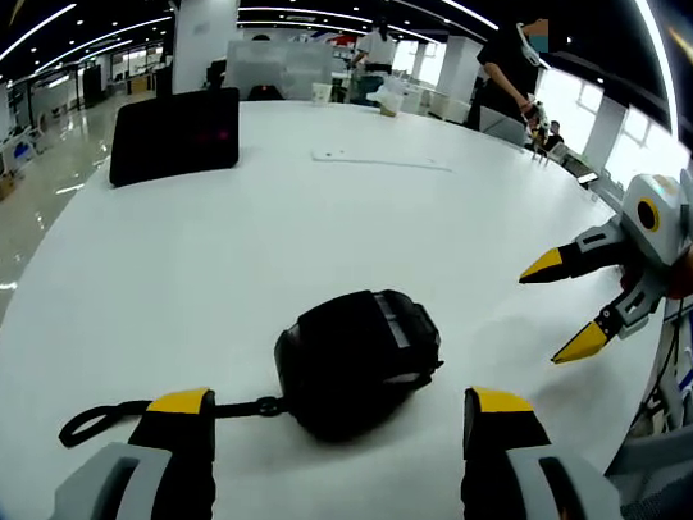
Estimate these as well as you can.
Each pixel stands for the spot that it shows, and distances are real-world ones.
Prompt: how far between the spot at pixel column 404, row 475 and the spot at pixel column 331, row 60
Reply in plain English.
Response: Estimated: 126.4cm.

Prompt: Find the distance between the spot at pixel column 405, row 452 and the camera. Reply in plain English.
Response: I'd say 14.3cm.

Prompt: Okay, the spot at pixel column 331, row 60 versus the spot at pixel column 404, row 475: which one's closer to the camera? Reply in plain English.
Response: Should be the spot at pixel column 404, row 475.

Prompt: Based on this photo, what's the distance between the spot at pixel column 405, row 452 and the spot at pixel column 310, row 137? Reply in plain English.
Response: Approximately 57.6cm.

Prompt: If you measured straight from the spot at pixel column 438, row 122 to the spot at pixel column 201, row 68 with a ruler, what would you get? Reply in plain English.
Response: Looks like 440.8cm.

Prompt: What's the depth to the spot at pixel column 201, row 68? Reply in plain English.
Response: The depth is 320.2cm.

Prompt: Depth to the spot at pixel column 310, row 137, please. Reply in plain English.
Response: 54.5cm from the camera.

